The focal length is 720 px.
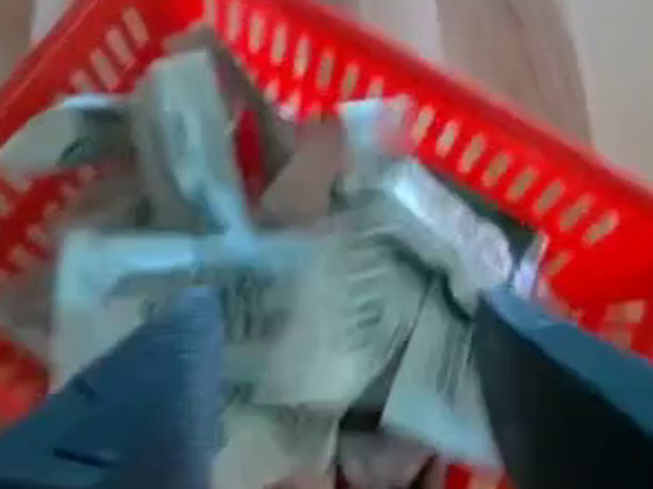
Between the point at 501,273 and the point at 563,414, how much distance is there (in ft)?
0.285

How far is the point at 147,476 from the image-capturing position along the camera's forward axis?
69mm

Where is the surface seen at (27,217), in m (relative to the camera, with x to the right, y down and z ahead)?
(-0.074, -0.007, 0.174)

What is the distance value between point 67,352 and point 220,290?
0.035 metres

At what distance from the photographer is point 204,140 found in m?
0.161

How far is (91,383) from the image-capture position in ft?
0.242

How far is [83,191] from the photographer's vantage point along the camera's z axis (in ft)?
0.578

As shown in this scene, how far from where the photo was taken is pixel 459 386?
6.22 inches

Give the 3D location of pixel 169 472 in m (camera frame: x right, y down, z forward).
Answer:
(-0.017, 0.024, 0.076)

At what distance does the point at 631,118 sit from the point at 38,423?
8.40 inches

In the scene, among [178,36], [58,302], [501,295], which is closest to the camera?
[501,295]

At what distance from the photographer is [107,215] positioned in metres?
0.165

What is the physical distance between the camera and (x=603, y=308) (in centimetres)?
18.1

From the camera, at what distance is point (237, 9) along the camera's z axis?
17.9 cm

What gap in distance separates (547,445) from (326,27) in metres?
0.118

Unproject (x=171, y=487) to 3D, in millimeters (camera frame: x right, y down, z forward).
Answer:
(-17, 26, 78)

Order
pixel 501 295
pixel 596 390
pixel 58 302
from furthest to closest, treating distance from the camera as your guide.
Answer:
pixel 58 302 > pixel 501 295 > pixel 596 390

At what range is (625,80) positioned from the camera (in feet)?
0.768

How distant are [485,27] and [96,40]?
13.0 cm

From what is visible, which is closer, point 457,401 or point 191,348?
point 191,348

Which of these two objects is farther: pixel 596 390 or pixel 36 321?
pixel 36 321

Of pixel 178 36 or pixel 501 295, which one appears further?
pixel 178 36

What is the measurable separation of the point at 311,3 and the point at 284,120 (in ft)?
0.096
